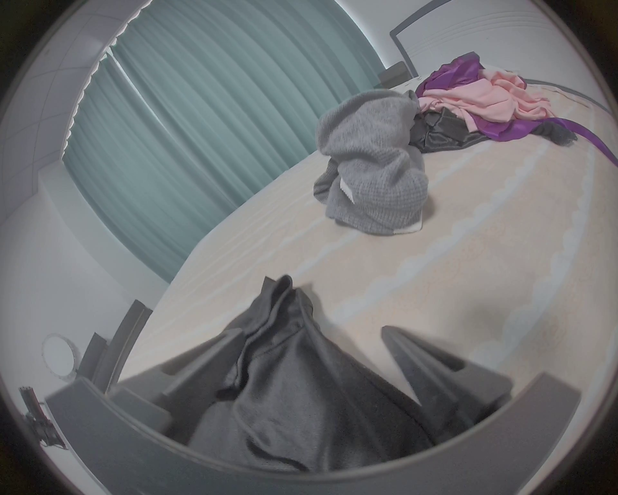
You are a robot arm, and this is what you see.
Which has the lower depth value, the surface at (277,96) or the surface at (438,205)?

surface at (438,205)

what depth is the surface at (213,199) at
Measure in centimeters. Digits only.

134.8

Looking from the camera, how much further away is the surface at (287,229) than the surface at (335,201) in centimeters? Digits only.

10.1

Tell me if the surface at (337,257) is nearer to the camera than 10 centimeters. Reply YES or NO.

NO

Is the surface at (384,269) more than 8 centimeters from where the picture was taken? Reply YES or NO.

YES

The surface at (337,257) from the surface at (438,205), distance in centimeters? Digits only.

11.3

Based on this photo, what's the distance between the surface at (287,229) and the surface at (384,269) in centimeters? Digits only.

19.4

